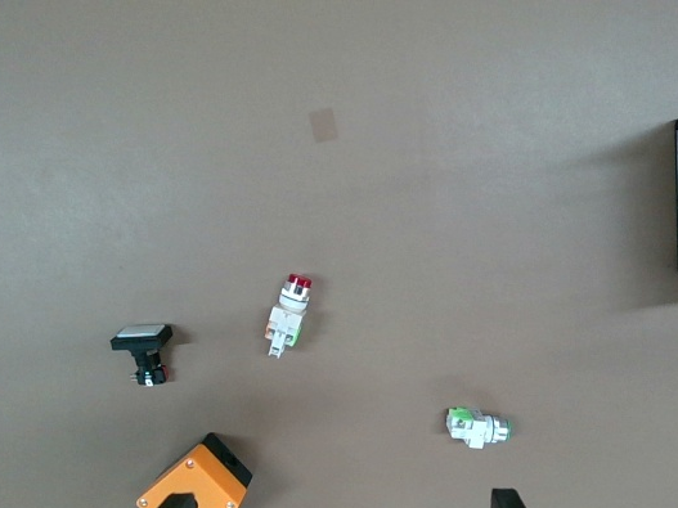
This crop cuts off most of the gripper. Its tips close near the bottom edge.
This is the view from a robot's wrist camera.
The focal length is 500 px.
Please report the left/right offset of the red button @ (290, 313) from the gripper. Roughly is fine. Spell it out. eight centimetres to the left
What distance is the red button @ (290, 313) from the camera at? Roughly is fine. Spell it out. forty-nine centimetres
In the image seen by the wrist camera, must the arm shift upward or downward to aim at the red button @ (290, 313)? up
